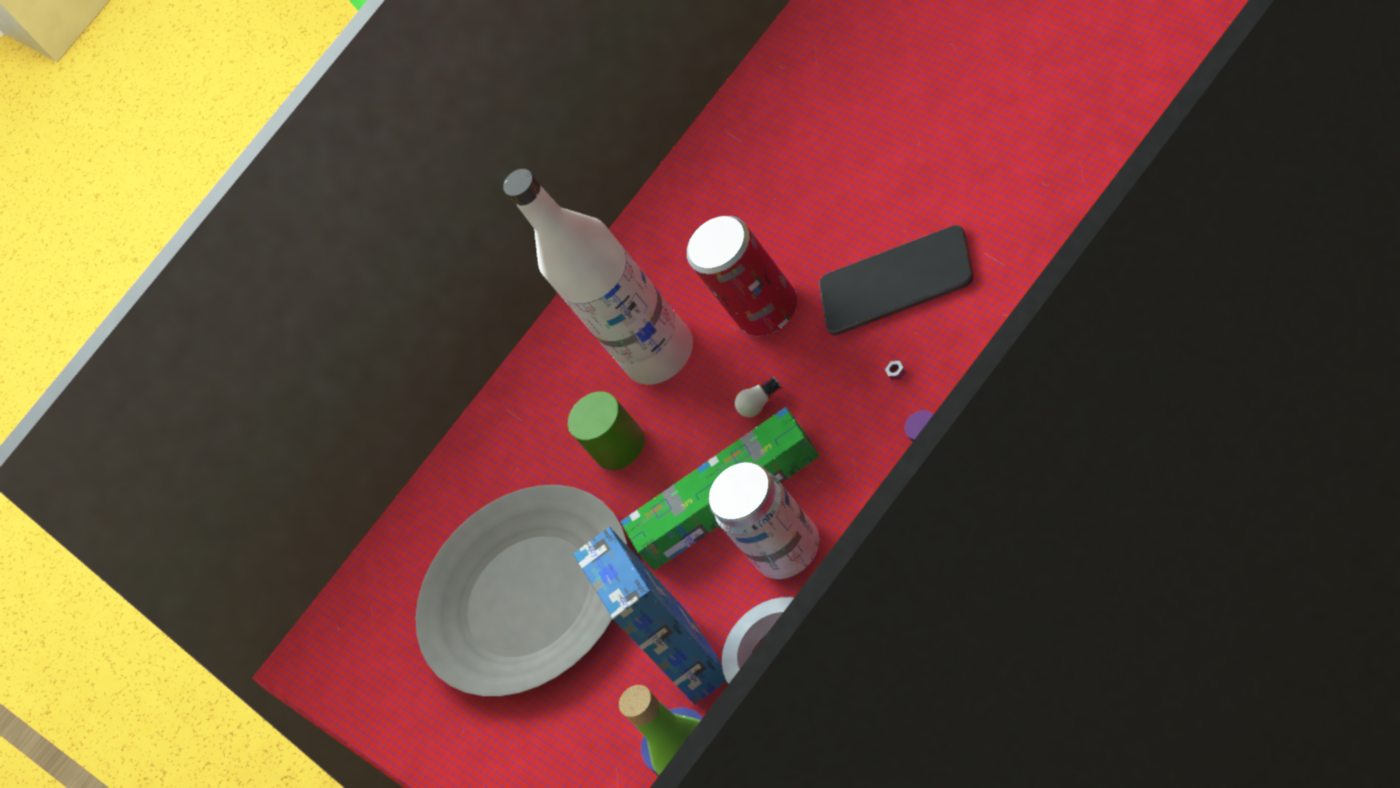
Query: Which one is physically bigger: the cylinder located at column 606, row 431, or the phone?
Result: the phone
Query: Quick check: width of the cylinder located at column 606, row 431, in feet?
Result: 0.2 feet
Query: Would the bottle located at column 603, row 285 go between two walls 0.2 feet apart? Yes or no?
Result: no
